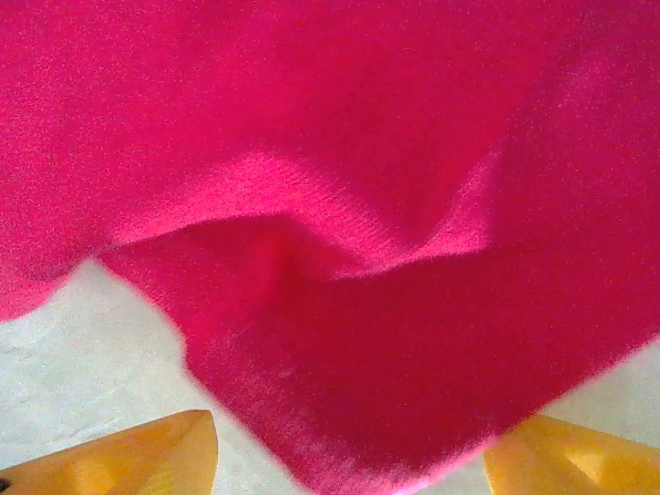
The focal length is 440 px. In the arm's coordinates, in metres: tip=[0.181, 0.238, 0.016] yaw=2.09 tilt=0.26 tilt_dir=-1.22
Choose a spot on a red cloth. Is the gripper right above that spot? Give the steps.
Red cloth: at (404, 216)
Spot straight below the gripper: (348, 431)
Error right in the image ≈ 0.009 m
Error up in the image ≈ 0.047 m
Image right, in the arm's axes = (cos(yaw), sin(yaw)) = (cos(2.09), sin(2.09)) = (-0.496, 0.868)
Image up, in the arm's axes = (-sin(yaw), cos(yaw)) = (-0.868, -0.496)
Move = error right × image right + error up × image up = 0.009 × (-0.496, 0.868) + 0.047 × (-0.868, -0.496) = (-0.045, -0.015) m
Target = tip + move = (0.181, 0.238) + (-0.045, -0.015) = (0.136, 0.223) m
Length of the move = √((-0.045)² + (-0.015)²) = 0.047 m
Lined up (within 0.02 m)? 0.047 ≥ 0.02, so no
